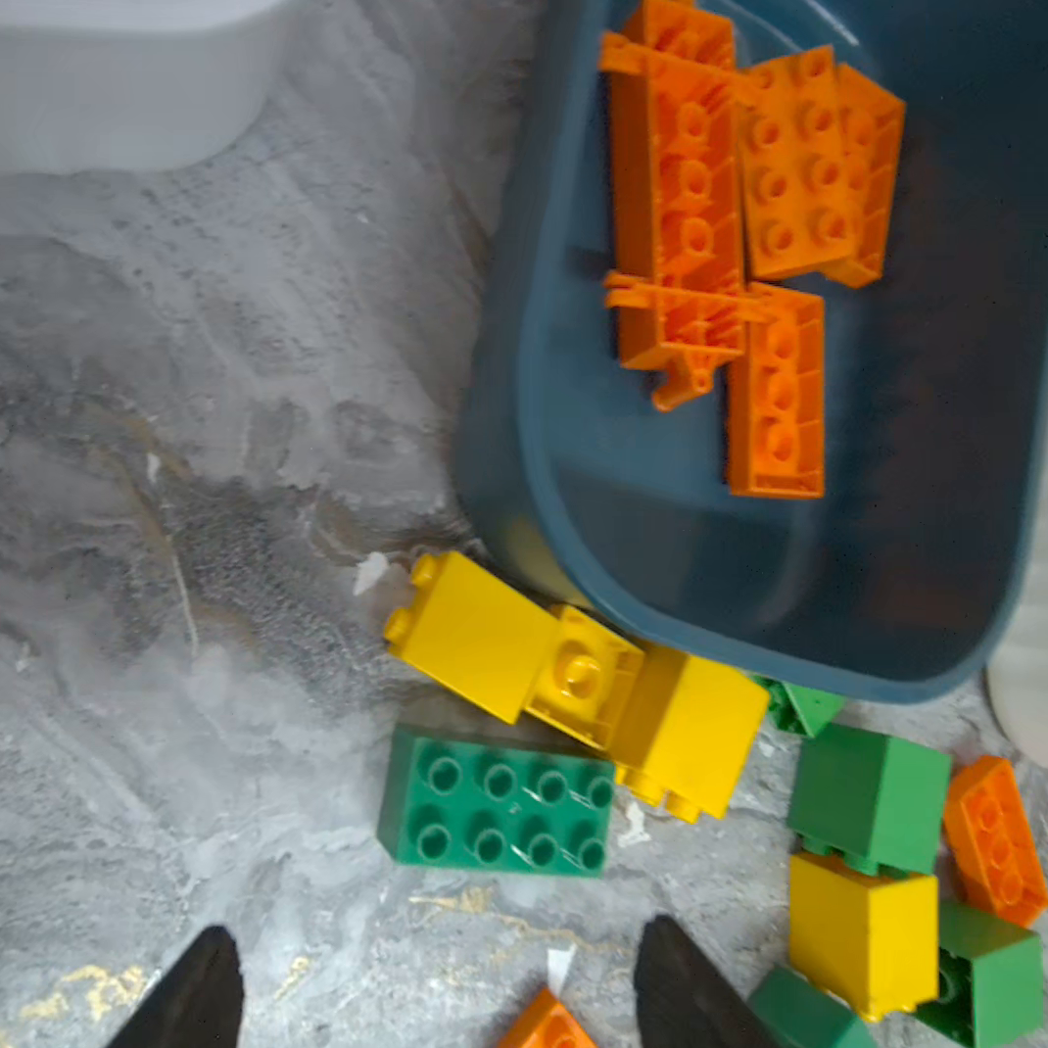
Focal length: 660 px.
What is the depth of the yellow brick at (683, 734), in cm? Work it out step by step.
Actual span ≈ 3.8 cm
Edge pixels: (623, 712), (746, 758)
Apparent span = √((746 - 623)² + (758 - 712)²) = 131 px
Distance from the camera = focal length · actual span / apparent span = 660 · 3.8 / 131 = 19.1 cm
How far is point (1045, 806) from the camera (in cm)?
29.3
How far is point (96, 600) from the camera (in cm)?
16.4
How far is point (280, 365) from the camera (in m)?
0.180
